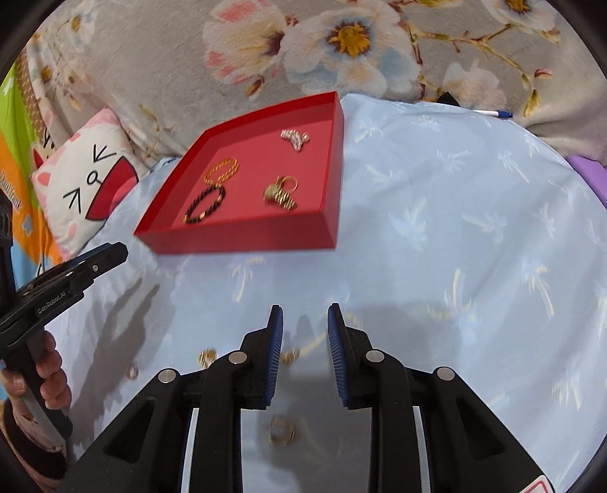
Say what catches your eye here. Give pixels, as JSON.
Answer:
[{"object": "pen", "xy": [493, 114]}]

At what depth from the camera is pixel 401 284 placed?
160 mm

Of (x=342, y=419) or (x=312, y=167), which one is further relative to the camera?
(x=312, y=167)

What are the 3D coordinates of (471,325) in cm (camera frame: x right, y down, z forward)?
(11.0, 4.7, 12.2)

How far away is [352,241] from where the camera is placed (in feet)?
0.643

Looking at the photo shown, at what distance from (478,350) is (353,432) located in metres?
0.093

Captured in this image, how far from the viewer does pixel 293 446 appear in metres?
0.106

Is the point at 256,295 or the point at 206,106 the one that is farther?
the point at 206,106

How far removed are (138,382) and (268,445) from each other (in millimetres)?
140

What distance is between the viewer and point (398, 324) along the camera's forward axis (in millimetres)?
142

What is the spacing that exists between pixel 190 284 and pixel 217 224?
77 mm

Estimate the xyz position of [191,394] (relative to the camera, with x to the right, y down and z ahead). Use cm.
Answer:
(-3.9, 4.8, 6.3)

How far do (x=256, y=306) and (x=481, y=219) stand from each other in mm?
217

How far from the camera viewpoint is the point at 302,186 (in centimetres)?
25.1

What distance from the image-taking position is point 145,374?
0.521ft

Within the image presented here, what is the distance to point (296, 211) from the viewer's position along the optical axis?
6.43 inches

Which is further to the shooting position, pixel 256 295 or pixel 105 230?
pixel 105 230

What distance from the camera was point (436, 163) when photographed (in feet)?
0.707
